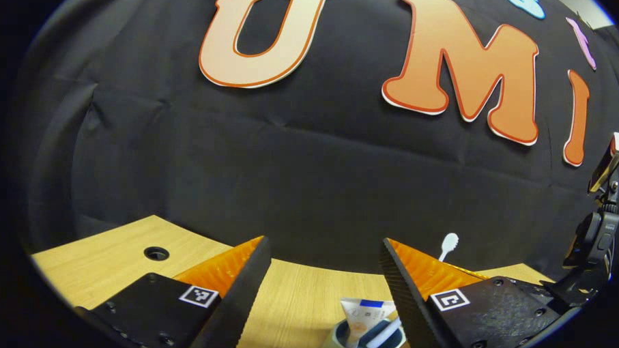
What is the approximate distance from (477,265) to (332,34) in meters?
0.74

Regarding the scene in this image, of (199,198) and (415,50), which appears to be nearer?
(415,50)

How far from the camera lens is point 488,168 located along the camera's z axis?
339 mm

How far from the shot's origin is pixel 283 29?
0.37 meters

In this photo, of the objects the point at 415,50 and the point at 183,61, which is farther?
the point at 183,61

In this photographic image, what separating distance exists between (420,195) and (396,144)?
0.12 m

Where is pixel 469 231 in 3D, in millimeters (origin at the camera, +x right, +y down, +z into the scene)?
(358, 161, 385)

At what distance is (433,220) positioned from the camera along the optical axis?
391 millimetres

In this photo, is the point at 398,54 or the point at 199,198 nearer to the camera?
the point at 398,54

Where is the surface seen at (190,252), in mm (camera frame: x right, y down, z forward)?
(-284, 216, 434)

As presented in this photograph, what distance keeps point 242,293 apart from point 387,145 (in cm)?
35.5

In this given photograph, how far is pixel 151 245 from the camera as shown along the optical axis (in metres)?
0.40

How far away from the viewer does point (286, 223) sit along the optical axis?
0.45 meters

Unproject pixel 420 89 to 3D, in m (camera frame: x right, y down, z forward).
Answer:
(0.201, -0.171, 0.333)

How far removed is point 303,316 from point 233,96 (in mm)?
513

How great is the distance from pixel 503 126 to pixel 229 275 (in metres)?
0.50

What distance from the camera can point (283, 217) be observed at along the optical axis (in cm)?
45.0

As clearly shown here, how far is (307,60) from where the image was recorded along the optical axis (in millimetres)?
370

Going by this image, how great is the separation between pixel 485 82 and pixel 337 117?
324 millimetres

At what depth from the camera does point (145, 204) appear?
1.753 ft

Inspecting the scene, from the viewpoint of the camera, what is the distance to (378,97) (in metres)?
0.36
